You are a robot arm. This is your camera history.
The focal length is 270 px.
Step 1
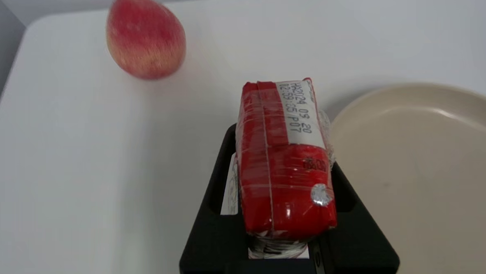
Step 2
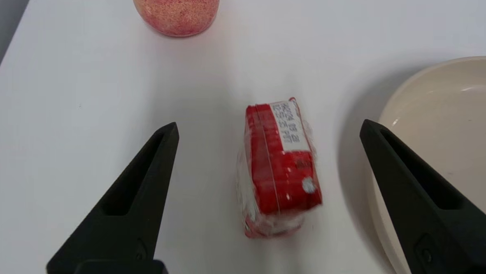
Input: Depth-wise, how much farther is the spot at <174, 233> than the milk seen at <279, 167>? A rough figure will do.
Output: 7 cm.
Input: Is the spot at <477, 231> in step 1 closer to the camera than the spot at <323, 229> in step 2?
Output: No.
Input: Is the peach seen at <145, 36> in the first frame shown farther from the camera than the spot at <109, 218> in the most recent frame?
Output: Yes.
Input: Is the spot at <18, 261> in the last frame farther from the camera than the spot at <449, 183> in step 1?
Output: No.
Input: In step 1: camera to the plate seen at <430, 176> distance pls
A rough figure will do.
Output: 23 cm.
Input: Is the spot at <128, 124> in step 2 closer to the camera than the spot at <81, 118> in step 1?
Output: Yes.
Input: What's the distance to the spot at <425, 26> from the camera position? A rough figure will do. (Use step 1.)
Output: 32 cm.
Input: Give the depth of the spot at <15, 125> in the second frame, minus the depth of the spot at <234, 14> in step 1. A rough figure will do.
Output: -13 cm.
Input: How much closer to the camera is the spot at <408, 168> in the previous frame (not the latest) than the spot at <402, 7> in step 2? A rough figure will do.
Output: 5 cm.
